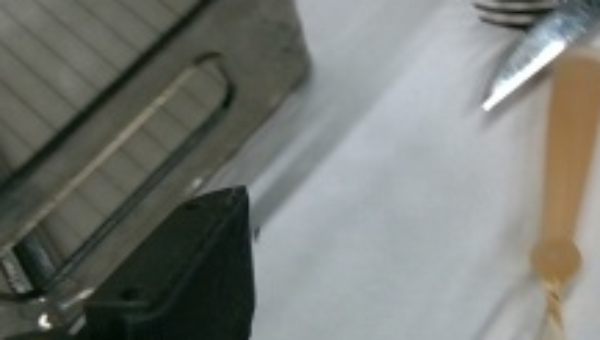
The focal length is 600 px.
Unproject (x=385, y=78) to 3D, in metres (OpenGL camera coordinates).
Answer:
(0.032, 0.034, -0.220)

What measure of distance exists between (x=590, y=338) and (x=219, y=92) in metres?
0.14

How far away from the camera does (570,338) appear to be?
0.18 m

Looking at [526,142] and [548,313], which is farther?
[526,142]

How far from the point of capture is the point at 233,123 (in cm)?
20.1

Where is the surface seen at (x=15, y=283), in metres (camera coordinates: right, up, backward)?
(-0.072, -0.029, -0.168)

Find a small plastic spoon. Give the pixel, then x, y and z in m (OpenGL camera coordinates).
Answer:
(559, 167), at (0.084, 0.001, -0.183)

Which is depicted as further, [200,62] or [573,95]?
[573,95]

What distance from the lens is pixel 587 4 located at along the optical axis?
0.21 m

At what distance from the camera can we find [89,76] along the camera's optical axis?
0.24 meters

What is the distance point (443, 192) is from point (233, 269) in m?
0.13

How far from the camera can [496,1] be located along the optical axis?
22.0 cm

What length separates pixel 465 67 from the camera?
21.6cm

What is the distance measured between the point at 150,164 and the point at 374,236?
83 mm

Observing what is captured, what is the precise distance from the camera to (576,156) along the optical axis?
0.18m

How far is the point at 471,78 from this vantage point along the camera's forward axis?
0.702ft

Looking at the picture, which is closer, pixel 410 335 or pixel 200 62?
pixel 200 62
